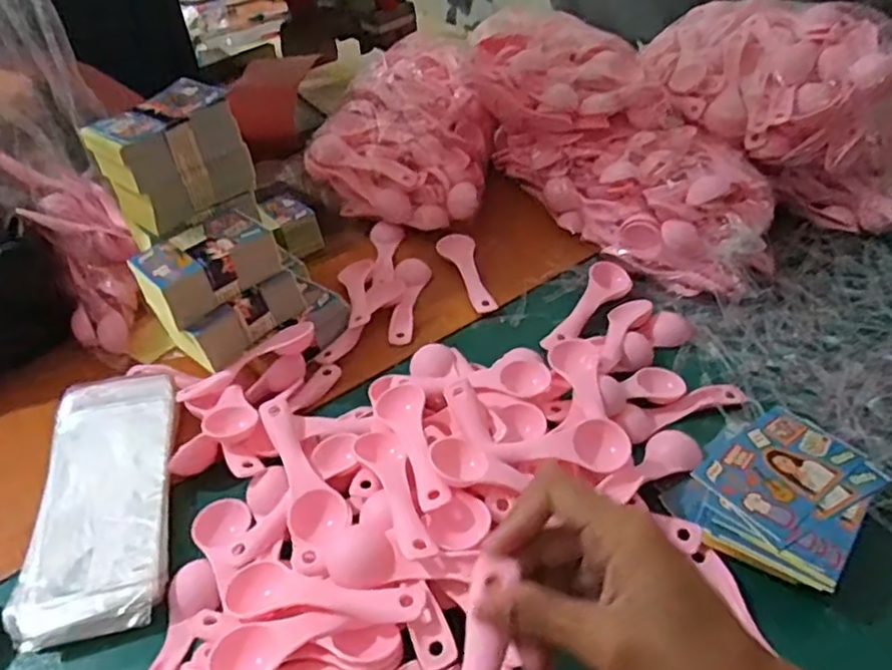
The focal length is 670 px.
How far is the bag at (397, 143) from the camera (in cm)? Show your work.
Edges: (418, 33), (419, 230)
True size parallel to the image plane ≈ 22.2 cm
Size in pixels = √((419 − 418)² + (230 − 33)²) = 197 px
Depth = focal length × true size / size in pixels = 670 × 22.2 / 197 = 75.5 cm
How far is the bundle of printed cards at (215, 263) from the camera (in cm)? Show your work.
Edges: (147, 302), (270, 231)
True size parallel to the image plane ≈ 10.8 cm
Size in pixels = √((270 − 147)² + (302 − 231)²) = 142 px
Depth = focal length × true size / size in pixels = 670 × 10.8 / 142 = 51.0 cm
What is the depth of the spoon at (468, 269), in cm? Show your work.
Edges: (448, 234), (496, 310)
True size parallel to the image plane ≈ 8.5 cm
Size in pixels = √((496 − 448)² + (310 − 234)²) = 90 px
Depth = focal length × true size / size in pixels = 670 × 8.5 / 90 = 63.3 cm
